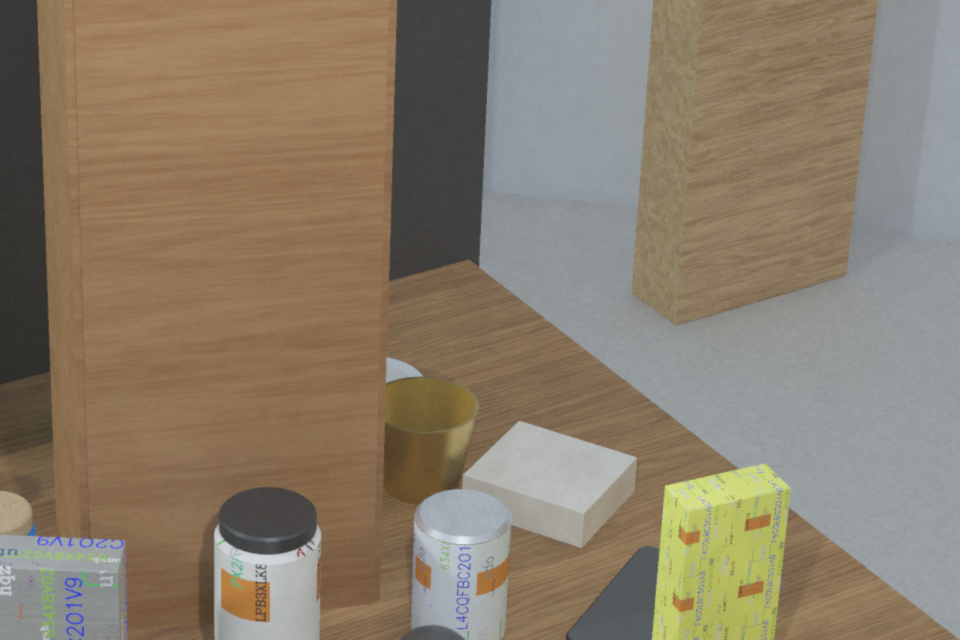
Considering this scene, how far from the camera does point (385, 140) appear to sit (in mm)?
2113

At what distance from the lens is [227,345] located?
2159 millimetres

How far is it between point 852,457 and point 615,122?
34.22 inches

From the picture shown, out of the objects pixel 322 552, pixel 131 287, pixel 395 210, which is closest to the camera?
pixel 131 287

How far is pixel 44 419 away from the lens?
253.0 cm

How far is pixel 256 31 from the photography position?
6.696 ft

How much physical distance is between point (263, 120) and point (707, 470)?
0.613 meters

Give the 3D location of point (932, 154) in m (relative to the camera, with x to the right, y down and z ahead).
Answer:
(0.749, -0.274, 4.835)

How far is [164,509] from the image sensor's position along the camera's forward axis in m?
2.215

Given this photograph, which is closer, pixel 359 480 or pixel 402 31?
pixel 359 480

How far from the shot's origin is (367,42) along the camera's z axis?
206.7 centimetres

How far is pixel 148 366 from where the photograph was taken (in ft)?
7.056

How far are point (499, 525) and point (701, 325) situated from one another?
2.435 m

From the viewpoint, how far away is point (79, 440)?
2171 millimetres

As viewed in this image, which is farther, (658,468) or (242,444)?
(658,468)

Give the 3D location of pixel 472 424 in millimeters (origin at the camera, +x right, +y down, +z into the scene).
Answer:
(-6, 86, 2415)

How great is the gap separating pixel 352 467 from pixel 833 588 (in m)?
0.412
